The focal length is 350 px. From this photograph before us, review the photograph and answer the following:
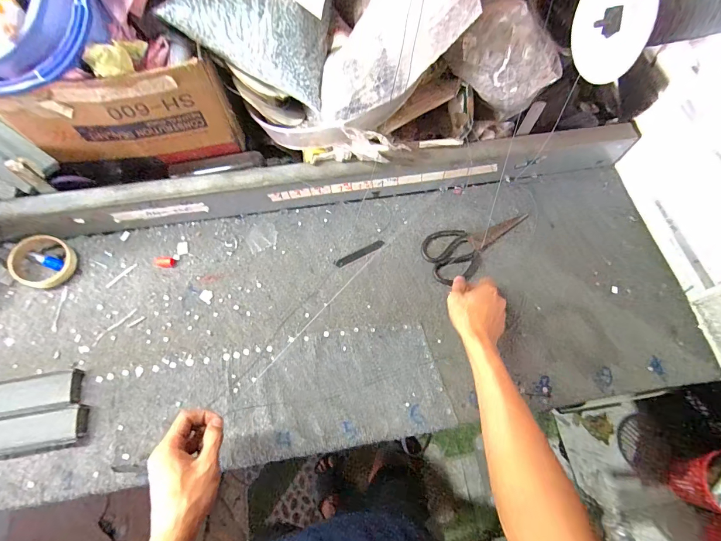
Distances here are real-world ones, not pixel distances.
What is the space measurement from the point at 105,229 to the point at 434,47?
655mm

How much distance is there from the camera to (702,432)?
139.0 cm

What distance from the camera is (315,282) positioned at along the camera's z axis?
62.5 centimetres

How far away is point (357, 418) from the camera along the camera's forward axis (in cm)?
53.4

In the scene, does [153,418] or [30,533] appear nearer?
[153,418]

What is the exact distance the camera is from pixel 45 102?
50.0cm

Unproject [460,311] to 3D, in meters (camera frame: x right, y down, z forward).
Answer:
(0.146, 0.059, 0.513)

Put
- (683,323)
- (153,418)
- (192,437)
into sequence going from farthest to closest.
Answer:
1. (683,323)
2. (153,418)
3. (192,437)

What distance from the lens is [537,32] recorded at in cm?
54.5

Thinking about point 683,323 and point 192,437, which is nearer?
point 192,437

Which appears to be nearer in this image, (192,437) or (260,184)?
(192,437)

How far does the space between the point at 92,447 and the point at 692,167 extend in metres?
1.061

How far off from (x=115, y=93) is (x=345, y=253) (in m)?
0.414

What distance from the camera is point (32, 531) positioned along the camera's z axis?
1.341 meters

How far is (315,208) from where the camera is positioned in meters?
0.684

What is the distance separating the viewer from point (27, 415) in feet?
1.721

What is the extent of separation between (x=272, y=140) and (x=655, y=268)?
74.9 centimetres

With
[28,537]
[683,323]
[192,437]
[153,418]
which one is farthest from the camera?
[28,537]

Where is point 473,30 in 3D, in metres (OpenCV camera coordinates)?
(0.171, -0.364, 0.536)

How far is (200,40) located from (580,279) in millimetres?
724

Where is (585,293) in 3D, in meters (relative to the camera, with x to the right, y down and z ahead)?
(0.401, 0.041, 0.627)

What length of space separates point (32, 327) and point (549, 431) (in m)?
1.734

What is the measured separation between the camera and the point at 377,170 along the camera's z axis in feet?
2.087
